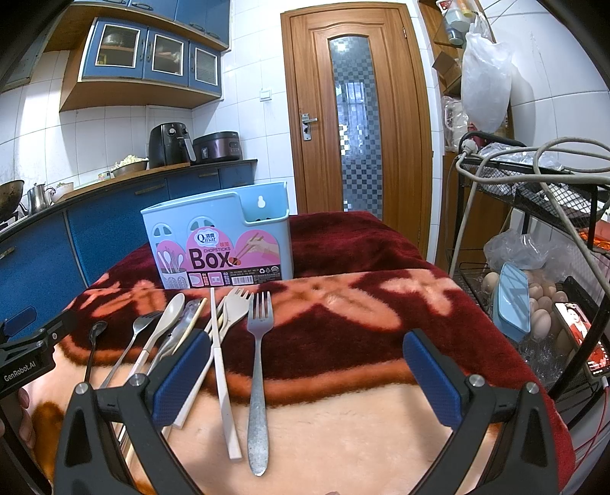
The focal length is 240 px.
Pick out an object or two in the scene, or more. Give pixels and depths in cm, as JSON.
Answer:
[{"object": "pink label", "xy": [219, 257], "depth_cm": 25.9}]

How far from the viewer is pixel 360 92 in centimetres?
110.1

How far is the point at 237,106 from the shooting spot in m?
1.30

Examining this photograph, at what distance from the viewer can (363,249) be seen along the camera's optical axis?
1.093ft

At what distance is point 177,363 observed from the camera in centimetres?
7.6

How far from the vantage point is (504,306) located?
22.9 centimetres

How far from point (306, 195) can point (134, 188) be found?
105.2 centimetres

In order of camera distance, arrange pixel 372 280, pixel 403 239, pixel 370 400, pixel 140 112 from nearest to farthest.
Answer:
pixel 370 400 < pixel 372 280 < pixel 403 239 < pixel 140 112

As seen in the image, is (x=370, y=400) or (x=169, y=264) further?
(x=169, y=264)

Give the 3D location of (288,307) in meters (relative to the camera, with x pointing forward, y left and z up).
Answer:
(0.218, 0.016, -0.041)

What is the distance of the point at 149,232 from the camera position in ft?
0.82

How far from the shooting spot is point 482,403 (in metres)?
0.05

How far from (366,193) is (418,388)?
4.565 ft

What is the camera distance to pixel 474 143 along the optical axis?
1.023 feet

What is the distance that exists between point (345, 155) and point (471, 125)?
783mm

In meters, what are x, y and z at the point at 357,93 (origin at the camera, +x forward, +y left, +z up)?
(1.109, -0.309, 1.032)

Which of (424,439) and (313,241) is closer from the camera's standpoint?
(424,439)

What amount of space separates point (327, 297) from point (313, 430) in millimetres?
139
